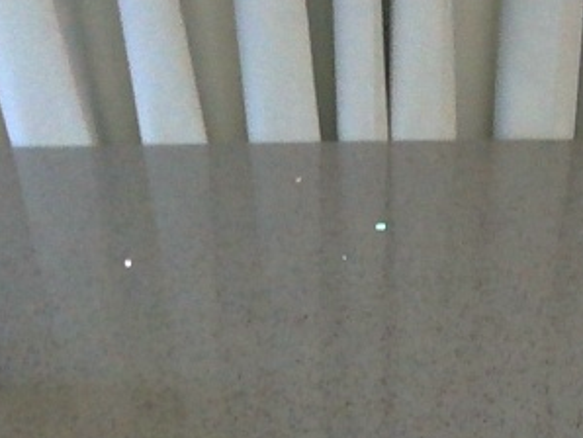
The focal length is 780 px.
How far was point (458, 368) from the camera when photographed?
0.397 m

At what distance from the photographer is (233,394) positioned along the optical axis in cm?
38.9

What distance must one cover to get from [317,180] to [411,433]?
32.7 centimetres

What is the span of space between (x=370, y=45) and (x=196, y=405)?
0.412 meters

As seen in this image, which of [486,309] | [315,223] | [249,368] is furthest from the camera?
[315,223]

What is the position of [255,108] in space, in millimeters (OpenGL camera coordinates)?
(-32, 100, -735)

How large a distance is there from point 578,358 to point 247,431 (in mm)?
178

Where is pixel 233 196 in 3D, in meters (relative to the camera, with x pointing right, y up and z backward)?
(-0.044, 0.017, -0.628)

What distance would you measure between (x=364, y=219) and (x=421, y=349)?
0.174 meters

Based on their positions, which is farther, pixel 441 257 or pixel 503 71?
pixel 503 71

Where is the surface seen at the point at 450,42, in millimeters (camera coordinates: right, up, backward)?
(143, 156, -702)

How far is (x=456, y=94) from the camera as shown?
732mm

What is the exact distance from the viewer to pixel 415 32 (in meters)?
0.691

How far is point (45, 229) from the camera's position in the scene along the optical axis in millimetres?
587

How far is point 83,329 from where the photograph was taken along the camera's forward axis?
456 mm

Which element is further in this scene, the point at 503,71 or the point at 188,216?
the point at 503,71

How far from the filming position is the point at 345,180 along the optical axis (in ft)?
2.123

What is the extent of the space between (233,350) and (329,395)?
6.8 cm

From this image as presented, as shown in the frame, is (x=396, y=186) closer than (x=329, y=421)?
No

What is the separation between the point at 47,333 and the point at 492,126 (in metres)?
0.474

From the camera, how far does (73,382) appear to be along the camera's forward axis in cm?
40.7

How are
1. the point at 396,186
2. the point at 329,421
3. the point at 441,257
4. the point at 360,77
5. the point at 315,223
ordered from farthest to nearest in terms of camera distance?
the point at 360,77 → the point at 396,186 → the point at 315,223 → the point at 441,257 → the point at 329,421

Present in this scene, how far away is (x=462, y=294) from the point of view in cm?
46.4
